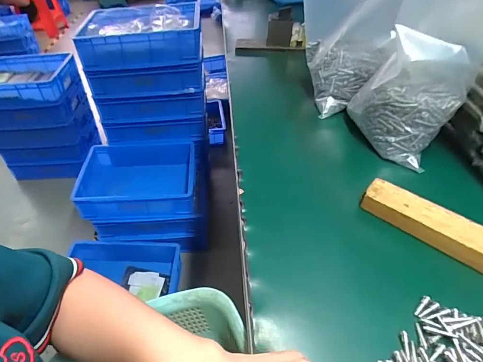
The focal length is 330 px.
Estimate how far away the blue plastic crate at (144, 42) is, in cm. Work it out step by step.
Edge pixels: (73, 42), (200, 31)
True size ≈ 44.8 cm
Size in the image = √((200 − 73)² + (42 − 31)²) = 127 px
Depth = focal length × true size ÷ size in the image = 330 × 44.8 ÷ 127 = 116.4 cm
